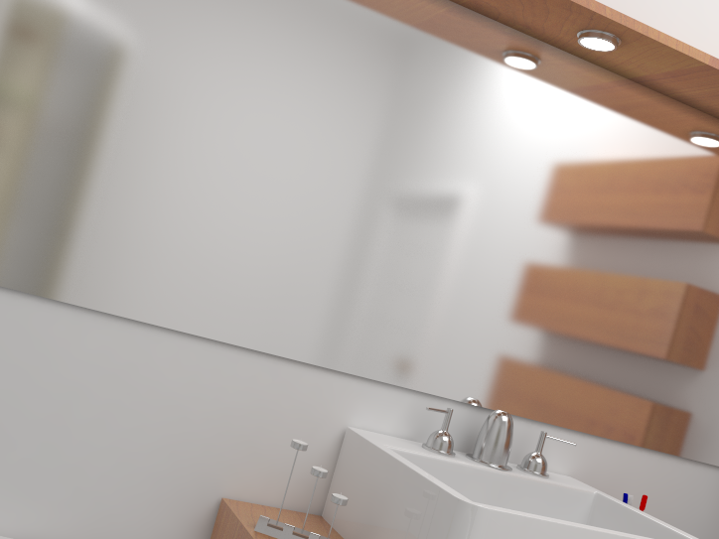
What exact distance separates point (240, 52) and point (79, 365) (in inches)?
29.0

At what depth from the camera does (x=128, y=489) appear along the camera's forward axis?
184 centimetres

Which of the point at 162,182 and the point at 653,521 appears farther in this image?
the point at 653,521

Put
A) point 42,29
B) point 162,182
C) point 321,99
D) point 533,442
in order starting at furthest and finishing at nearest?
point 533,442 → point 321,99 → point 162,182 → point 42,29

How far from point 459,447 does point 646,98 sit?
996 millimetres

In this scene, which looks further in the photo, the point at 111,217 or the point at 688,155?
the point at 688,155

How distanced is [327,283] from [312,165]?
0.27 m

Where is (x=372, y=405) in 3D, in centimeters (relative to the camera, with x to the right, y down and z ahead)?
(3, 32, 205)

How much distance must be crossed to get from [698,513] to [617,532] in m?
0.93

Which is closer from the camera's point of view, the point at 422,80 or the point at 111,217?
the point at 111,217

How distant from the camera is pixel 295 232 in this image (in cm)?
193

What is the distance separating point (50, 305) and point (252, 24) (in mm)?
722

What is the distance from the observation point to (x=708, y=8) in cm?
217

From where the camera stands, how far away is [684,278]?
7.79 ft

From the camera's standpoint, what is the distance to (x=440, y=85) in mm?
2047

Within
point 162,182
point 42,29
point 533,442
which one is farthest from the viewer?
point 533,442

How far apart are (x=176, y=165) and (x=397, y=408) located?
30.2 inches

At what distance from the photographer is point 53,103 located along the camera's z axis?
1.71 meters

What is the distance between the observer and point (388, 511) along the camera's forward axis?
1751 millimetres

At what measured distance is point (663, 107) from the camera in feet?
7.55

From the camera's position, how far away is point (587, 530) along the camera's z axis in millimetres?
1637

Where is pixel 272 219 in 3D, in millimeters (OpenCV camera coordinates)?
(-190, -108, 1912)

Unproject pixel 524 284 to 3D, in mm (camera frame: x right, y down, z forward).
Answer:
(403, 37, 2182)
